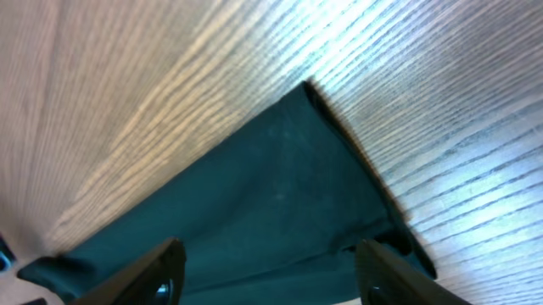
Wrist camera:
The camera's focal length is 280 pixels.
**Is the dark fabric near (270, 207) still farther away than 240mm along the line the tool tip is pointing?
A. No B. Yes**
A

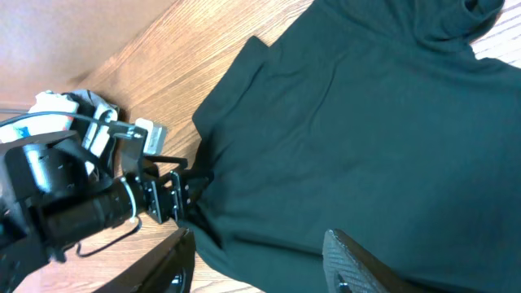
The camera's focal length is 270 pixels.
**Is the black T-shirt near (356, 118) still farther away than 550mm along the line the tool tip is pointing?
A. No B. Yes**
A

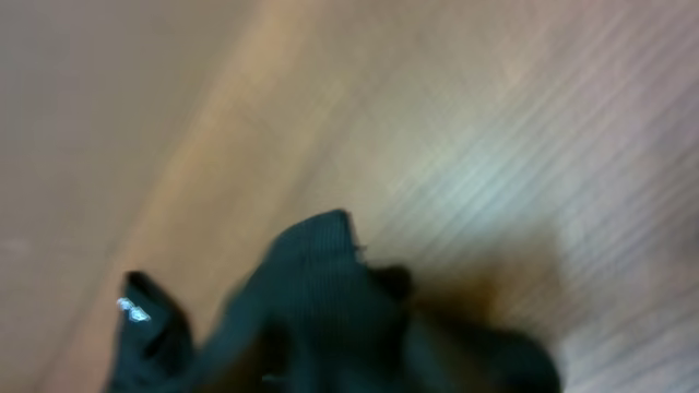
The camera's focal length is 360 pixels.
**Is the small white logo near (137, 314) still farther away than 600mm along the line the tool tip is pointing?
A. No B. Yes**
A

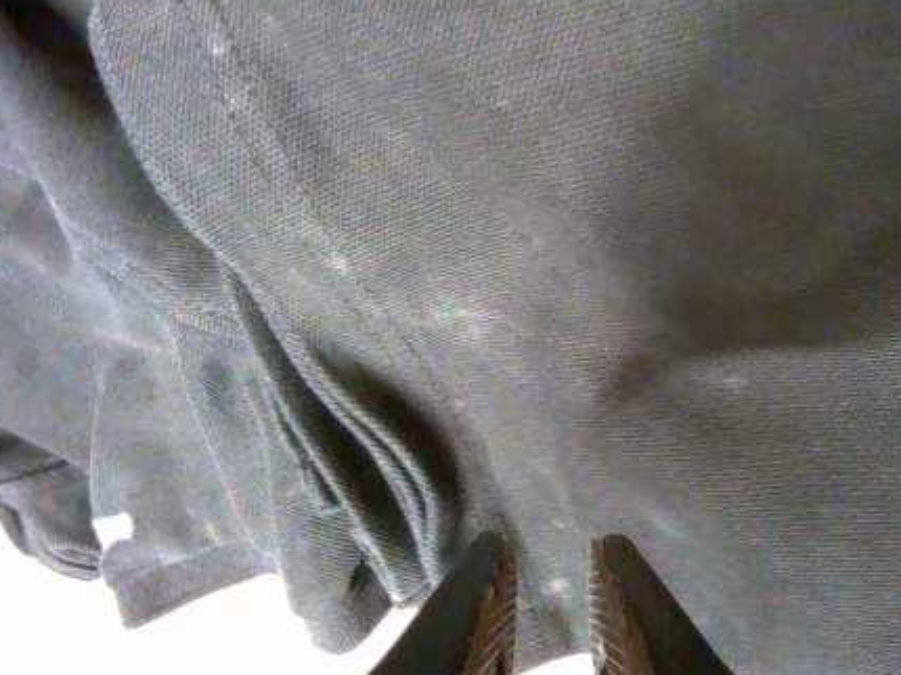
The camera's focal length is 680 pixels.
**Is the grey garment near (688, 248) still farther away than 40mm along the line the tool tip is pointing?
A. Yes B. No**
B

